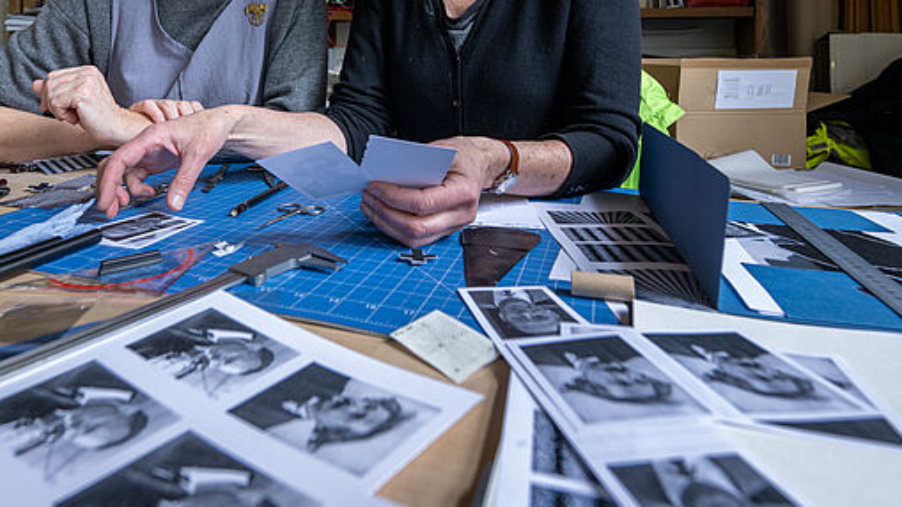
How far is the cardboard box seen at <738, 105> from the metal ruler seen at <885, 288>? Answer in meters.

1.255 meters

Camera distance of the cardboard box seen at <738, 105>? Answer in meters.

1.791 meters

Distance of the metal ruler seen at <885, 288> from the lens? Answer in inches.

24.9 inches

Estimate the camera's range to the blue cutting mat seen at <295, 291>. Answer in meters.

0.629 meters

